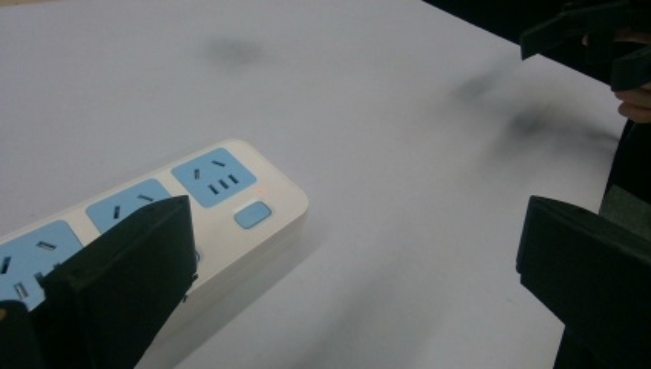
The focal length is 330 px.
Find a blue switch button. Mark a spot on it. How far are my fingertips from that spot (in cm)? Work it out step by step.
Where the fingertips would meet: at (354, 206), depth ≈ 11.4 cm
Blue switch button: at (257, 211), depth ≈ 17.3 cm
Ahead = object depth − fingertip depth = 17.3 − 11.4 = 5.9 cm
Right of the fingertips ≈ -4.5 cm
Down from the fingertips ≈ 0.6 cm
Distance = √(ahead² + right² + down²) = √(5.9² + (-4.5)² + 0.6²) = 7.4 cm
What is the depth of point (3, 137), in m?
0.208
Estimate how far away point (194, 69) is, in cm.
29.4
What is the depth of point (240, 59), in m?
0.320
